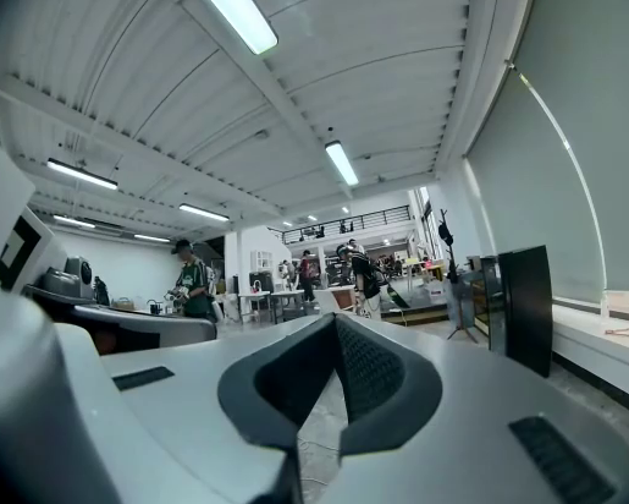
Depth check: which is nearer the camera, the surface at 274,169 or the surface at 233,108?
surface at 233,108

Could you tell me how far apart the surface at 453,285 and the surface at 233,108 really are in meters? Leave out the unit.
3.33

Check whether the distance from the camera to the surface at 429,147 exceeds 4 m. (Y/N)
N

